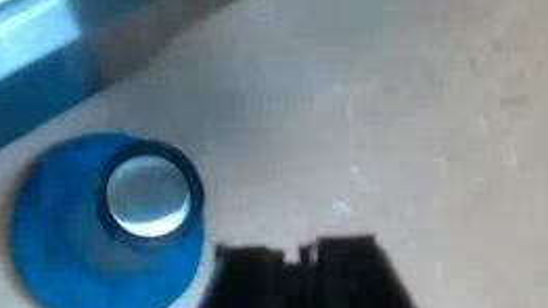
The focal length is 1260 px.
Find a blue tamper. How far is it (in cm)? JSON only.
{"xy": [105, 227], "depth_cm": 26.8}
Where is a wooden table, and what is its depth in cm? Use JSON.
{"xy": [461, 156], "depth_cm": 36.9}
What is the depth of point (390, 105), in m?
0.368
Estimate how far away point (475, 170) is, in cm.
36.9
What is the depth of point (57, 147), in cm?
33.0
